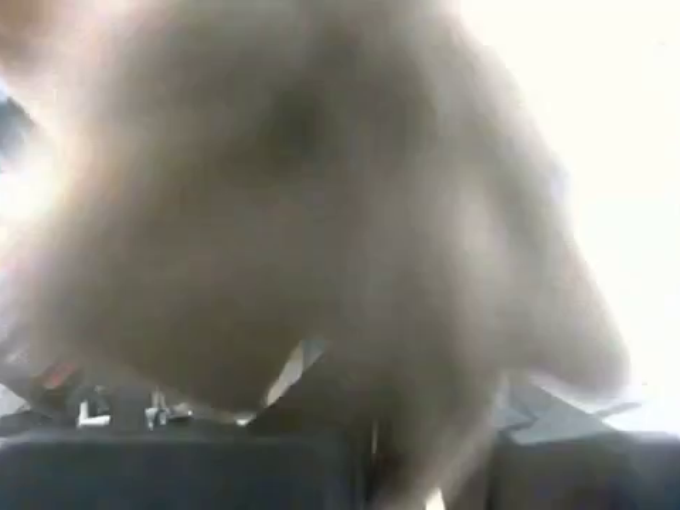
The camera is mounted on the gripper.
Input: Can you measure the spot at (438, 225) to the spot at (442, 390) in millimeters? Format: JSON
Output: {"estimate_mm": 25}
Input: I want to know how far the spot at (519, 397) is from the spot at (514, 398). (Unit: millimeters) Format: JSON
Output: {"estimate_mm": 1}
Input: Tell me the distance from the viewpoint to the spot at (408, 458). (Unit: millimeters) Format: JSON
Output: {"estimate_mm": 69}
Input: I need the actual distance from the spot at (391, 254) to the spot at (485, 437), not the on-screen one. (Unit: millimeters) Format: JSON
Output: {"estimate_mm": 29}
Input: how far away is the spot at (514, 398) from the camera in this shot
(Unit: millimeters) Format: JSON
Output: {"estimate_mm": 65}
